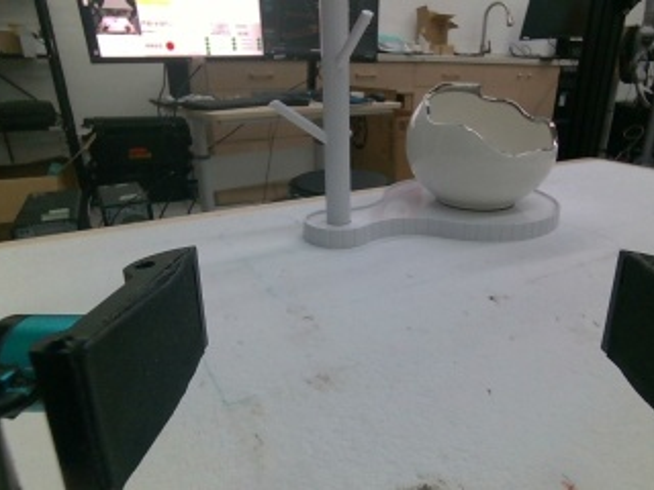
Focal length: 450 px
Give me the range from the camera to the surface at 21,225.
51.8 in
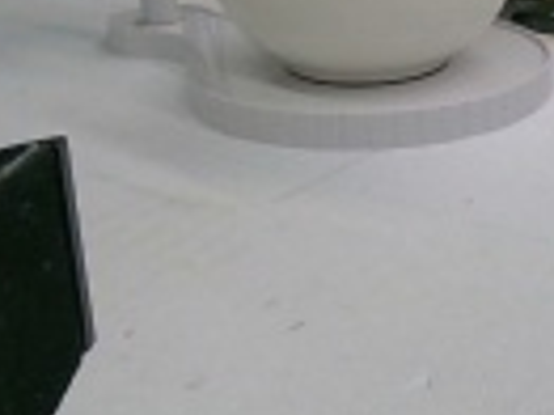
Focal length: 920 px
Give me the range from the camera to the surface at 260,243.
11.6 in
